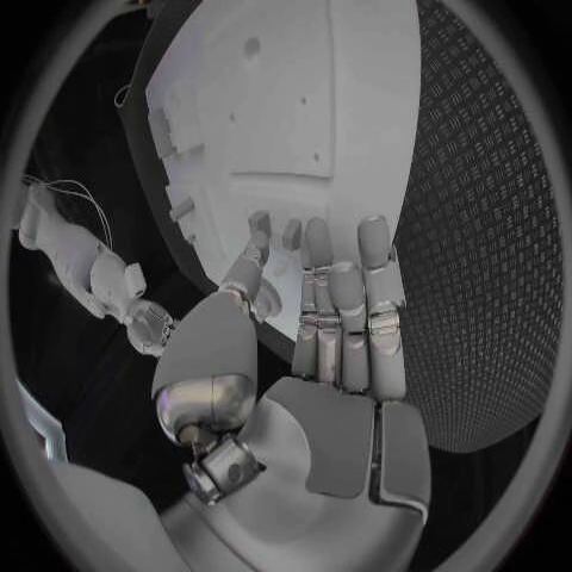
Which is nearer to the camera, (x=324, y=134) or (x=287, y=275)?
(x=324, y=134)

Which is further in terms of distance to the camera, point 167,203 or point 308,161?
point 167,203

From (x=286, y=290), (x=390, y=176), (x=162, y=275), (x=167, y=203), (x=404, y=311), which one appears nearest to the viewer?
(x=390, y=176)

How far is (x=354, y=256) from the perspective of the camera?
5.06 inches

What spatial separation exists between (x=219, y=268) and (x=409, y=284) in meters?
0.313

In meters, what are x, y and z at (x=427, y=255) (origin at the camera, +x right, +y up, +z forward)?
(0.105, 0.018, 0.094)

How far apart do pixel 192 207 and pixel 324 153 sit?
0.207m

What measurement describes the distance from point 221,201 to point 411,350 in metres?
0.274

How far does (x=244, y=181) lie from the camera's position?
0.496 ft

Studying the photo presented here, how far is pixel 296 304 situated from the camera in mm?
219

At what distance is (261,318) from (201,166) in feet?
0.693

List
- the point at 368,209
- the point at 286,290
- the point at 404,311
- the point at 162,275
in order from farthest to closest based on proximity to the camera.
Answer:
the point at 162,275, the point at 286,290, the point at 404,311, the point at 368,209

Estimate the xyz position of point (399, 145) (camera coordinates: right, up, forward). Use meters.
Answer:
(0.065, 0.066, 0.068)

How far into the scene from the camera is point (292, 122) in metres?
0.089

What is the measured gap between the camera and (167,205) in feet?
1.132

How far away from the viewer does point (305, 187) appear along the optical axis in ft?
0.396

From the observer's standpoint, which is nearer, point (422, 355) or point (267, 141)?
point (267, 141)

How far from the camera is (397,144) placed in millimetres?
68

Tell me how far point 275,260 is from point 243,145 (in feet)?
0.345

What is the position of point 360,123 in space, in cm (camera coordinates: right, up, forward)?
(4.4, 7.9, 7.3)

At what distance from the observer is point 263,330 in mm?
377

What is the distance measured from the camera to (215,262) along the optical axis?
315 millimetres

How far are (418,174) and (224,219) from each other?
0.216m
